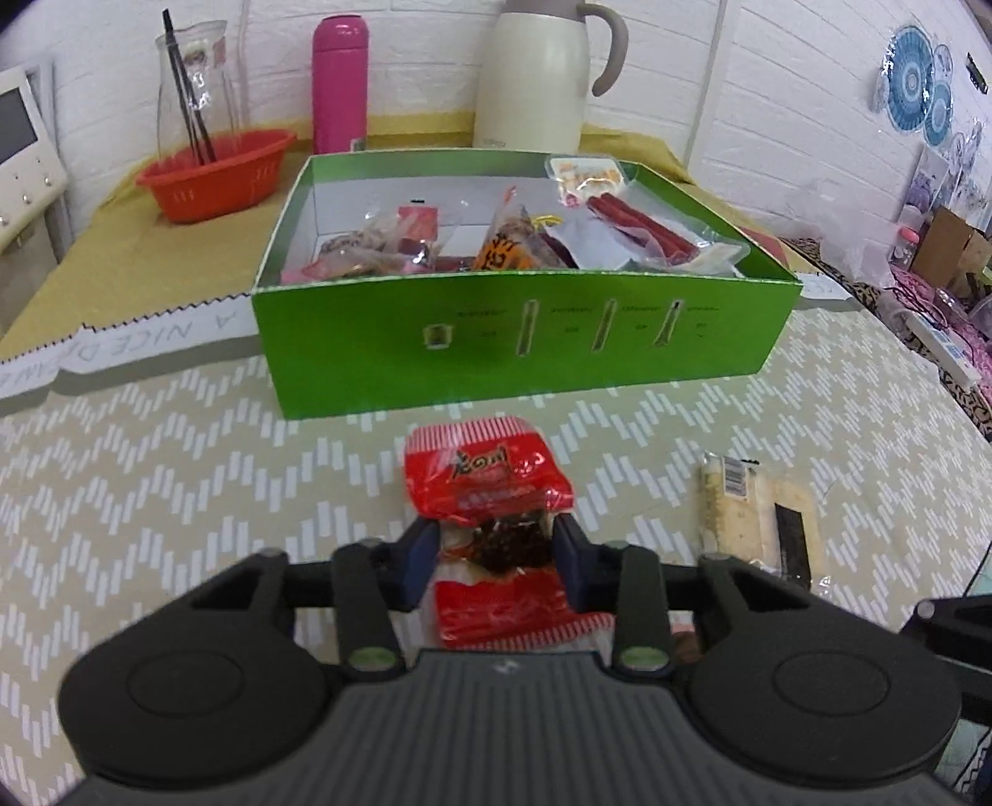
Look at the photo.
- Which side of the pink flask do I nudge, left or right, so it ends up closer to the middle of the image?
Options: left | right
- left
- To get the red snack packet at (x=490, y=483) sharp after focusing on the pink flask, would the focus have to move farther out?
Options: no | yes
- no
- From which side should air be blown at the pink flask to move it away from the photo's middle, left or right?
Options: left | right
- right
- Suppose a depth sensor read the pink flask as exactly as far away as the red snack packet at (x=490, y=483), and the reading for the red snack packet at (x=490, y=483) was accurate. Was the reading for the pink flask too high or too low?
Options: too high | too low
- too low
